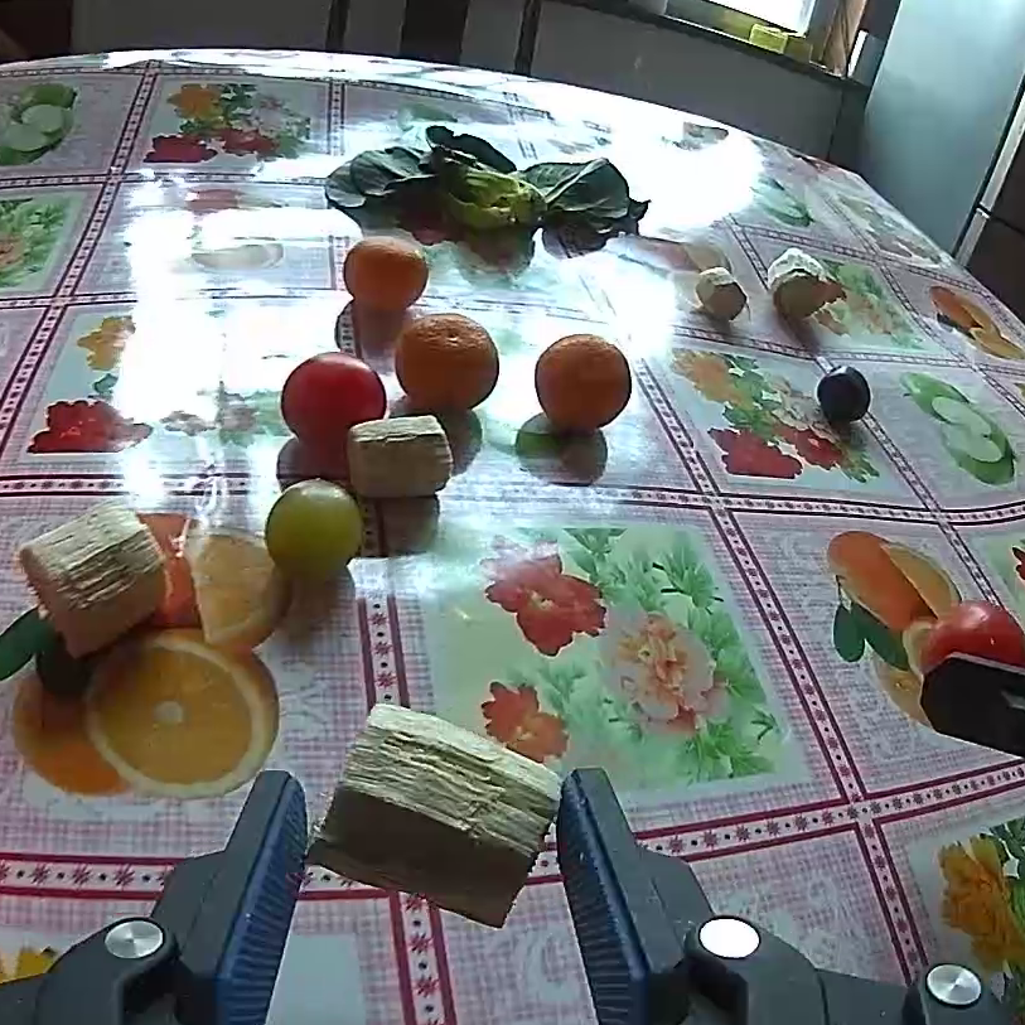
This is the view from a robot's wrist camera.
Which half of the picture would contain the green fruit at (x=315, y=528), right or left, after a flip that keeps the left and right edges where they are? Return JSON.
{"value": "left"}
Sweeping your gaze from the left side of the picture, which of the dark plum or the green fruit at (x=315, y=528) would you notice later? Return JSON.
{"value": "the dark plum"}
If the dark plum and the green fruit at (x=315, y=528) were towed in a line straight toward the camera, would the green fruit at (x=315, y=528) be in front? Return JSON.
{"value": "yes"}
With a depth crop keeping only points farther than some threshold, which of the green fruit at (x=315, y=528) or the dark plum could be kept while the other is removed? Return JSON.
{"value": "the dark plum"}
